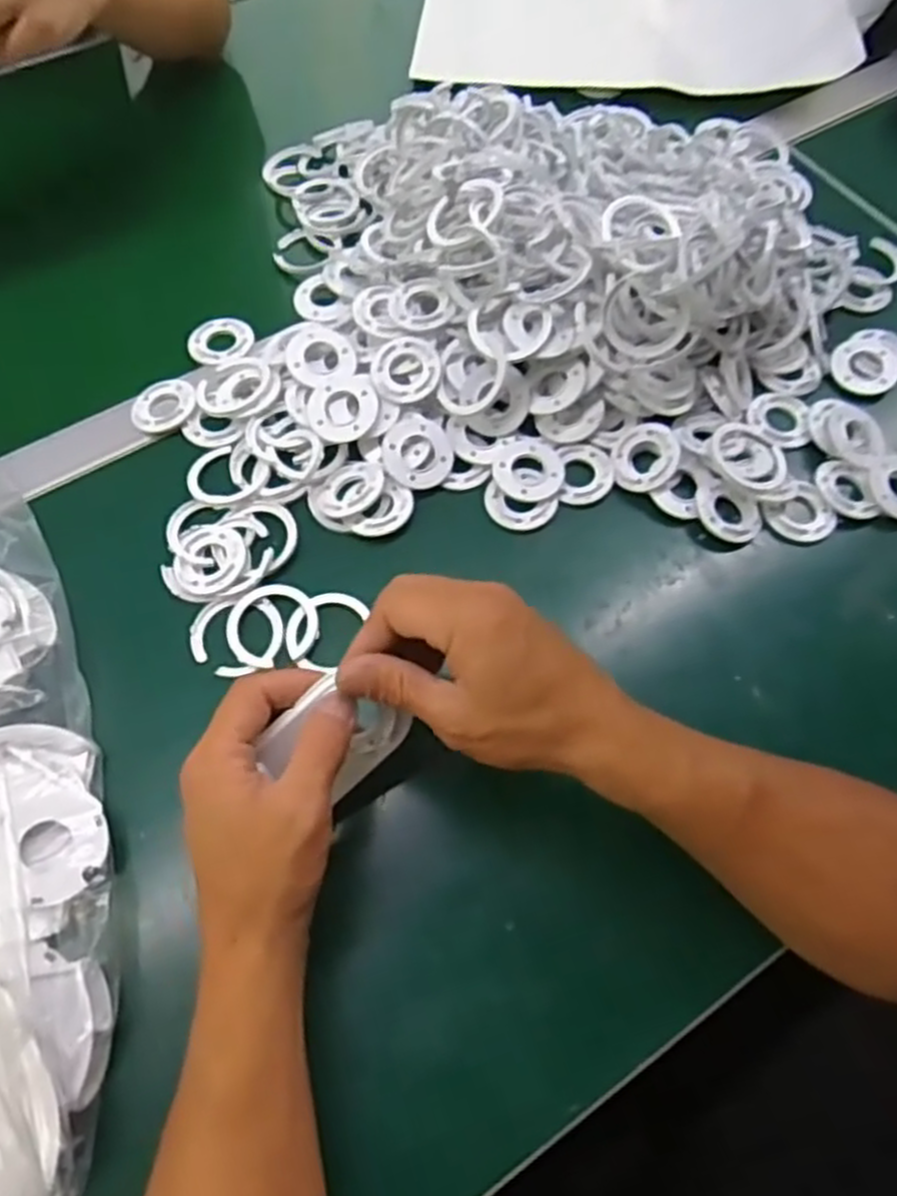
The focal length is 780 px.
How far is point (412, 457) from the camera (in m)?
0.486
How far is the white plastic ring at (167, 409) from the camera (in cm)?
51.4
